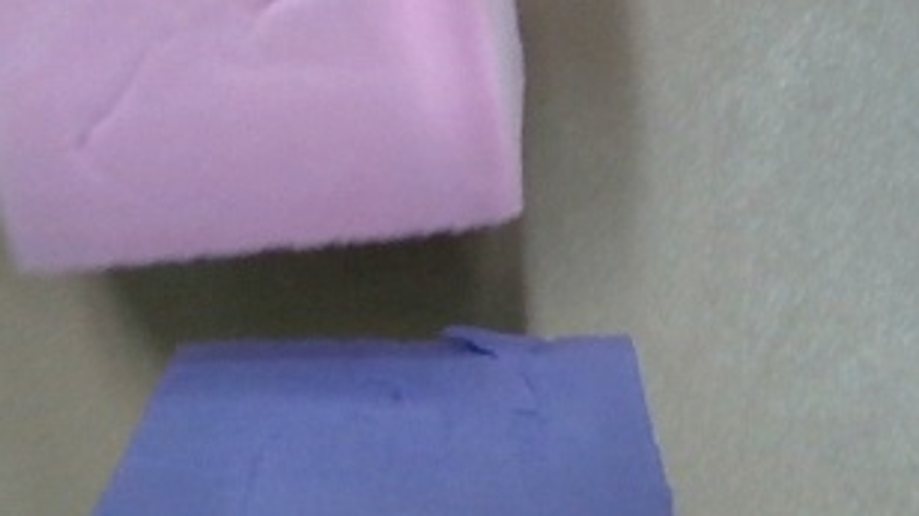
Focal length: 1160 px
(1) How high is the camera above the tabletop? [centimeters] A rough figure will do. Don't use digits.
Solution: Eighteen centimetres.
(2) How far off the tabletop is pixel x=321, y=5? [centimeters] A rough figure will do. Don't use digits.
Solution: Six centimetres.
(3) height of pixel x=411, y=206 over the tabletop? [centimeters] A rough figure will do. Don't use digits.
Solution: Six centimetres.
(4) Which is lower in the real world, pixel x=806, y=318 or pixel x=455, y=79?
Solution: Pixel x=806, y=318.
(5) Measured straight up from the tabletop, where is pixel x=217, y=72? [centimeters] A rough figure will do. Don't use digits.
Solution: Six centimetres.
